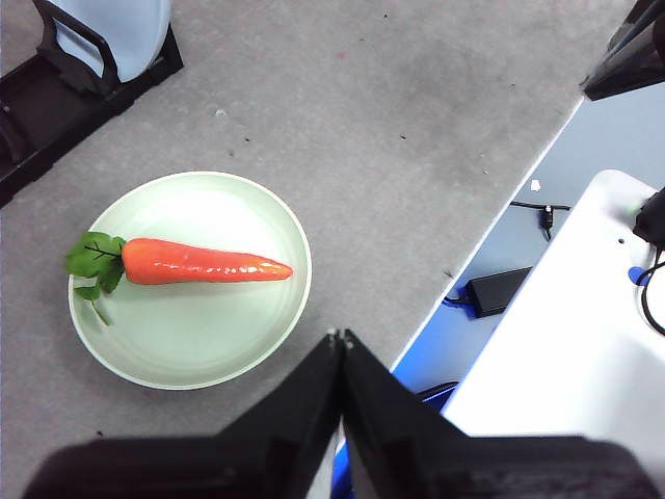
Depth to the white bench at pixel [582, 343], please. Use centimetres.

40.8 cm

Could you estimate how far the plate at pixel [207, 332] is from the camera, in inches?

16.0 in

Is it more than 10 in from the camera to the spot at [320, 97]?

yep

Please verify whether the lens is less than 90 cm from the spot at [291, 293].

yep

